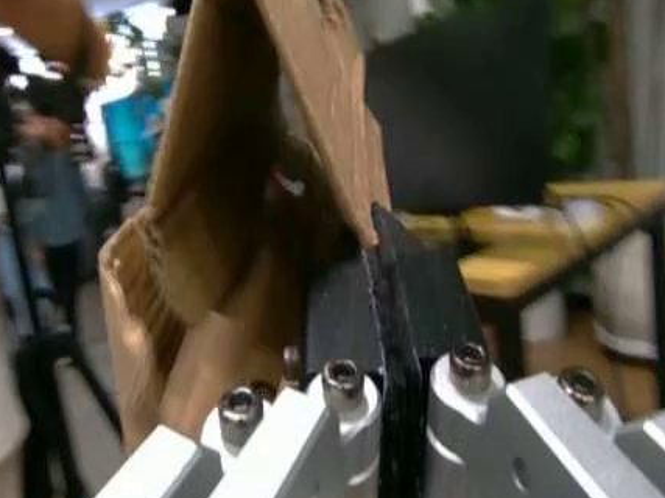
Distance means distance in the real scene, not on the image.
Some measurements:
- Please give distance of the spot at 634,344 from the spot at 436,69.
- 1.547m
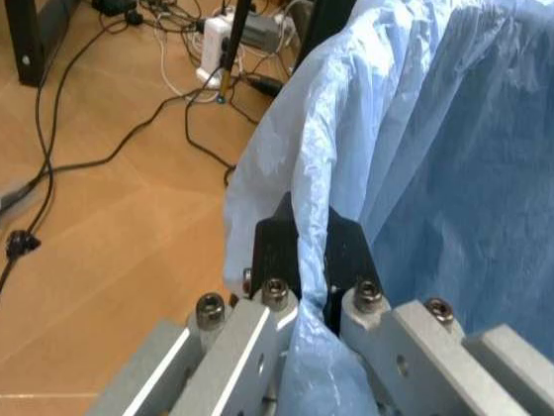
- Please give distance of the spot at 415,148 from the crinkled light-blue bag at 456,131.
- 0.023m
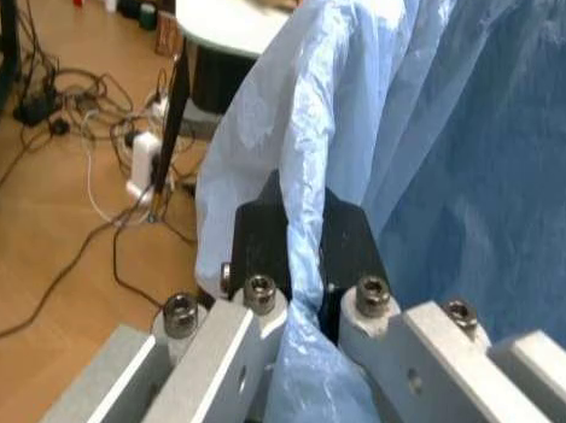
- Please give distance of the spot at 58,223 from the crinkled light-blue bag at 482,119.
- 1.244m
